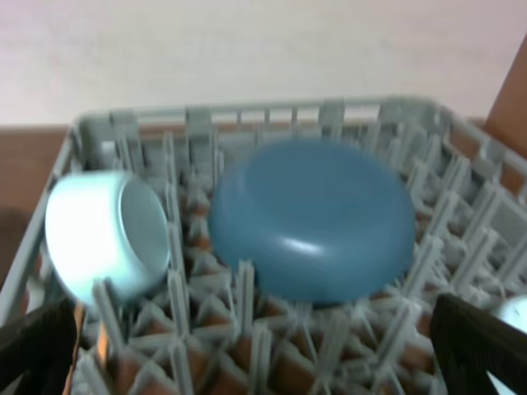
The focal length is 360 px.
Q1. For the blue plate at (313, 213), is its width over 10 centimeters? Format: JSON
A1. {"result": true}

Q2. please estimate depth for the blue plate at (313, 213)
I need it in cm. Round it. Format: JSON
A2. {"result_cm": 29}

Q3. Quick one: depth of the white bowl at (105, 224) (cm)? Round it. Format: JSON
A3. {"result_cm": 25}

